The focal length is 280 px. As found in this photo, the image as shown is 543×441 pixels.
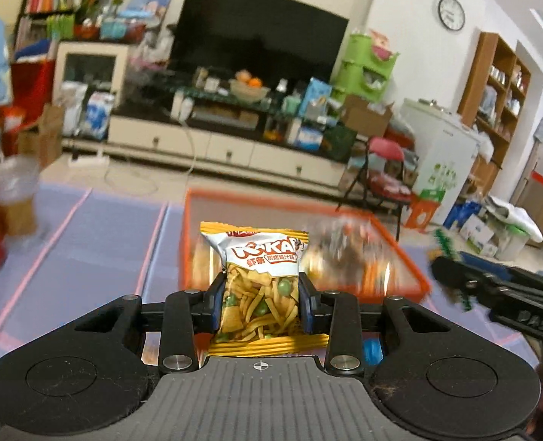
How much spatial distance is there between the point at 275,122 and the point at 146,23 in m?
1.076

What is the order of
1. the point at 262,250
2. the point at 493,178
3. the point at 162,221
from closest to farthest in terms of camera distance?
the point at 262,250, the point at 162,221, the point at 493,178

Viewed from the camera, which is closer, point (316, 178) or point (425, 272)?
point (425, 272)

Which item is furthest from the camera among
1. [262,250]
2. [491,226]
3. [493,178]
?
[493,178]

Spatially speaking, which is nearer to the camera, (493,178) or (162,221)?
(162,221)

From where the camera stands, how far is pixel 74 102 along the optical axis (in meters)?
1.208

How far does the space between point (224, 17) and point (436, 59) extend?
183.4 cm

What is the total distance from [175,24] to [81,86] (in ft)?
2.555

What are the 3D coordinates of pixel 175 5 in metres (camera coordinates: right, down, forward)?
(-0.673, -1.517, 1.502)

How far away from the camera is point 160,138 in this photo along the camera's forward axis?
1.390 m

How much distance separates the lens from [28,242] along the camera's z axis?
0.285m

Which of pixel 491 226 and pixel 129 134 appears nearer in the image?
pixel 129 134

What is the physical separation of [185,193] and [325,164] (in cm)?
80.6

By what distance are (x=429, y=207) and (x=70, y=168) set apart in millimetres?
2233

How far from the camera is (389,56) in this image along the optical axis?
1.657 metres

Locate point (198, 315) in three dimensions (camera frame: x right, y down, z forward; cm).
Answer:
(-2.6, 3.4, 9.7)

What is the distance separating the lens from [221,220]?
1.211ft

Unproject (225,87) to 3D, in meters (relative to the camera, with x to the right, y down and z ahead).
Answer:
(-0.253, -0.747, 1.461)

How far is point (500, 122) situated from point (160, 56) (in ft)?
10.319

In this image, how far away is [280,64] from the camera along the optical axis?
1.544m

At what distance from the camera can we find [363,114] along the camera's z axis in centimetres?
162.5

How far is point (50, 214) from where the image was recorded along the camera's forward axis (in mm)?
357

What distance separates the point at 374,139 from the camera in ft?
4.839
